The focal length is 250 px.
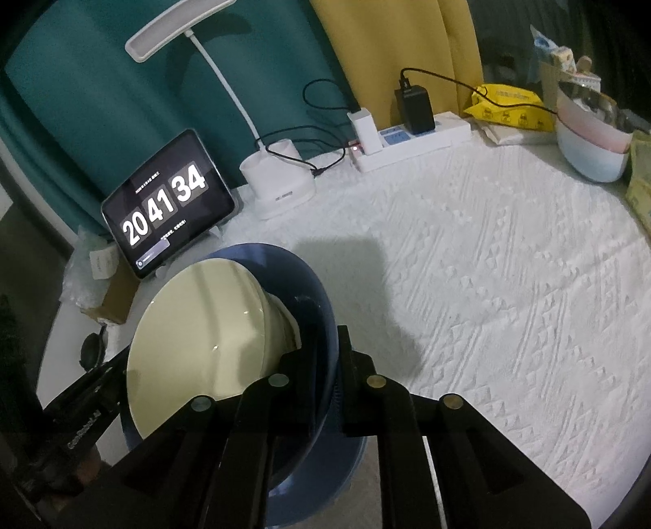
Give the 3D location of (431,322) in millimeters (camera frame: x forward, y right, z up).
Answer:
(183, 86, -46)

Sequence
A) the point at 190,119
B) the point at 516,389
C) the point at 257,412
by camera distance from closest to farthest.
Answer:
1. the point at 257,412
2. the point at 516,389
3. the point at 190,119

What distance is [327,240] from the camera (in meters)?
0.285

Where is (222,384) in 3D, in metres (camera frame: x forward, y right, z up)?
(0.153, -0.071, -0.084)

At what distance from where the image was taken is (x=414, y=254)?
0.228 metres

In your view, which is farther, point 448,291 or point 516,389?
point 448,291

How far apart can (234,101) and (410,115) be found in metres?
0.247

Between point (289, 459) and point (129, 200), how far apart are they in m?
0.474

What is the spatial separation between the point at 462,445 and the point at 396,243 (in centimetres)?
21.3

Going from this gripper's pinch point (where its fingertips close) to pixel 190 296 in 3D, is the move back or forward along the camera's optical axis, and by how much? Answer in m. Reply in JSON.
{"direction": "forward", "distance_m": 0.024}

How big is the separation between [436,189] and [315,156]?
22.7 cm

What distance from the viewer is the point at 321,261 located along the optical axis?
0.885ft

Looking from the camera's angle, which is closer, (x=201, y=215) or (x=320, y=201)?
(x=320, y=201)

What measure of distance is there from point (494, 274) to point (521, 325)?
5.3cm

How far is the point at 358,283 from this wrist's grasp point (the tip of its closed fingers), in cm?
11.1

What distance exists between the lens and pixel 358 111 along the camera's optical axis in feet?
0.966

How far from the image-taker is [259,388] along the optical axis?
0.243 ft

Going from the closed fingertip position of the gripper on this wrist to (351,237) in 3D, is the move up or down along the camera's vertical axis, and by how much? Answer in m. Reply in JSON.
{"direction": "up", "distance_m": 0.068}

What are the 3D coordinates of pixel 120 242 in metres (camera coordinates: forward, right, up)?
(0.360, -0.384, 0.043)

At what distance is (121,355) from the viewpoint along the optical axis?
0.134m

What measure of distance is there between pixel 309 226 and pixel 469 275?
0.196 metres

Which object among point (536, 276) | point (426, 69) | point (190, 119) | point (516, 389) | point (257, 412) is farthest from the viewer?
point (190, 119)

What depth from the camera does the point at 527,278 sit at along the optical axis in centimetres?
16.2

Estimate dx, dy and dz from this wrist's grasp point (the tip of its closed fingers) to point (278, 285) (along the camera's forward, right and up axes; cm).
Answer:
(2.7, -2.9, 2.4)

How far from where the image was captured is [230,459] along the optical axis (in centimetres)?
4.5

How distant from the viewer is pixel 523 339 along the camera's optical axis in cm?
13.8

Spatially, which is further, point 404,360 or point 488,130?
point 488,130
